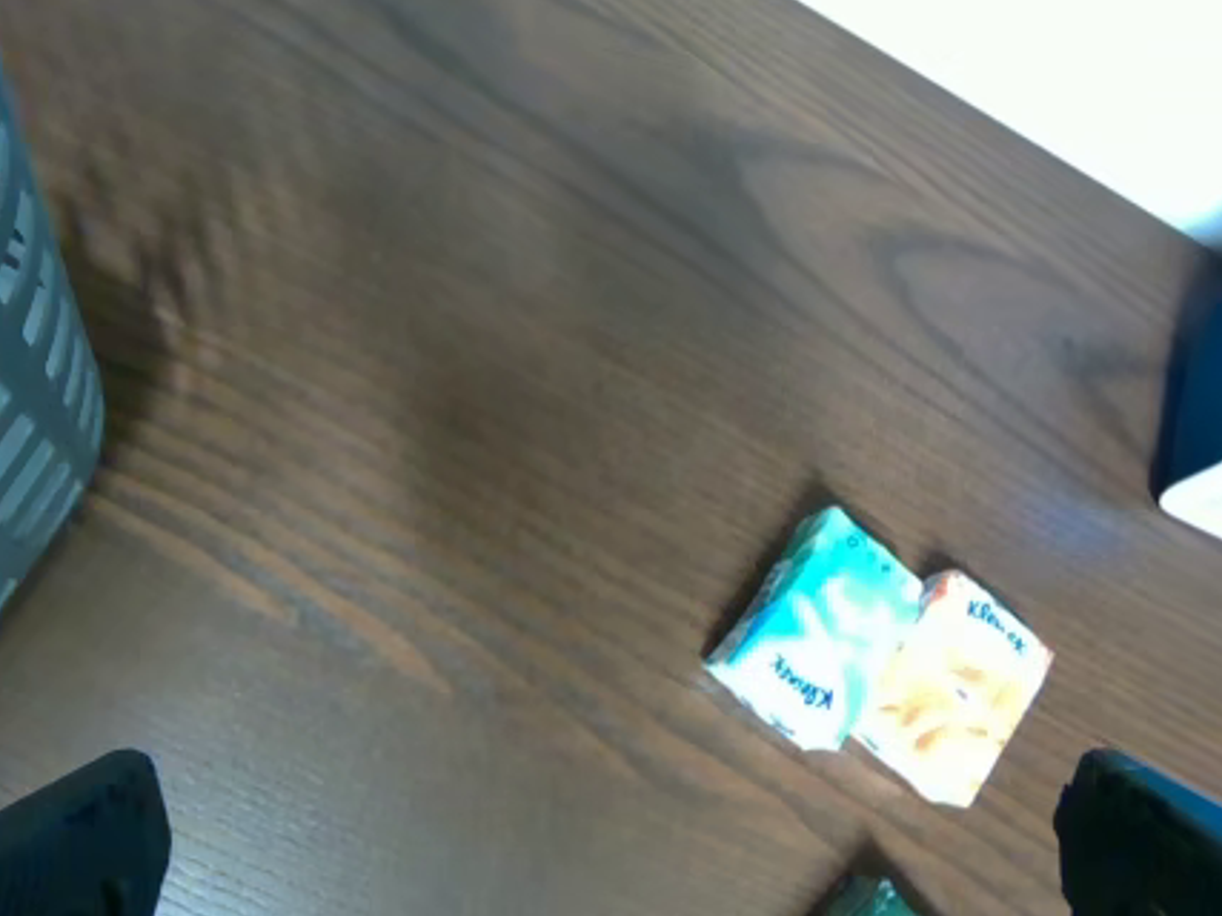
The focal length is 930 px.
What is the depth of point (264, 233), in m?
0.346
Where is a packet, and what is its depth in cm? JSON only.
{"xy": [817, 634], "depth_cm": 33.0}
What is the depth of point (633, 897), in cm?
32.4
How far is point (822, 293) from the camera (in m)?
0.403
